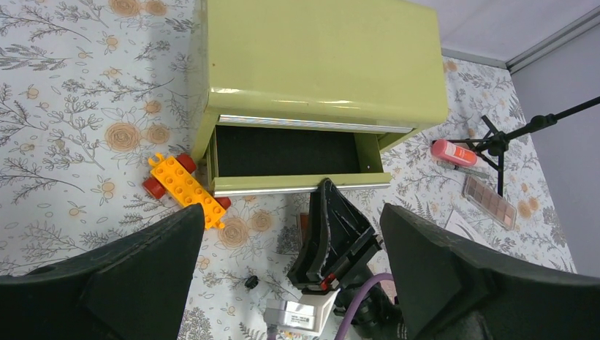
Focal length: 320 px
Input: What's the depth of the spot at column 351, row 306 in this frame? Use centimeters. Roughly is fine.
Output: 32 centimeters
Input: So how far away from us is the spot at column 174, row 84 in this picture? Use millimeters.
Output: 436 millimeters
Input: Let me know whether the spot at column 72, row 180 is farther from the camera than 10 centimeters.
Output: Yep
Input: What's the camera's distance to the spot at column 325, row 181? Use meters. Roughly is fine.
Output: 0.38 meters
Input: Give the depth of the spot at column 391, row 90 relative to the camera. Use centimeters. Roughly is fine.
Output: 33 centimeters
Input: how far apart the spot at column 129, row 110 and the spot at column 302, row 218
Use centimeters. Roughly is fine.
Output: 27 centimeters
